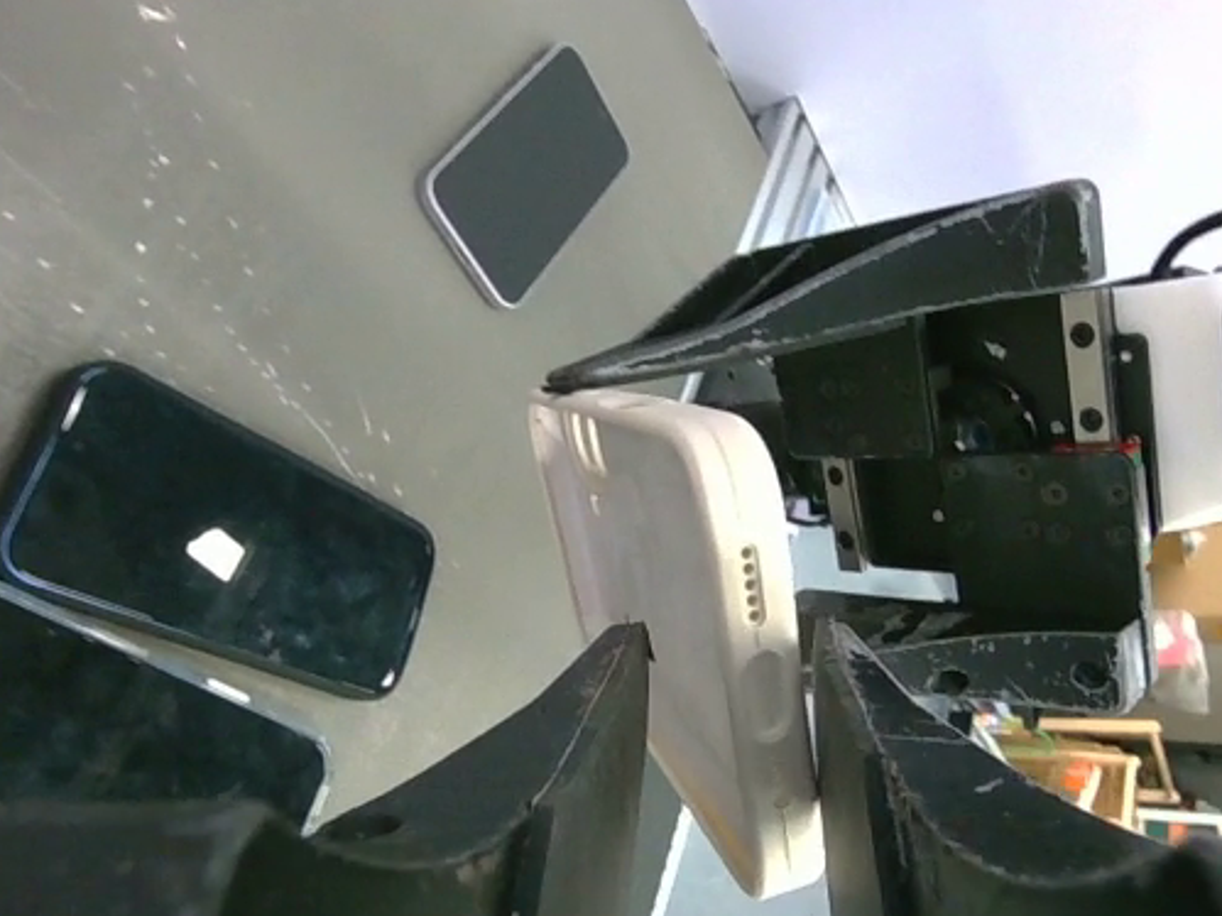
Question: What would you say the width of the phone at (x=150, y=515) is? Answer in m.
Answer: About 0.073 meters

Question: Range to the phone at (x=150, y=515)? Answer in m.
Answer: About 0.301 meters

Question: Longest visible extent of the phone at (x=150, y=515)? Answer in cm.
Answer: About 14.9 centimeters

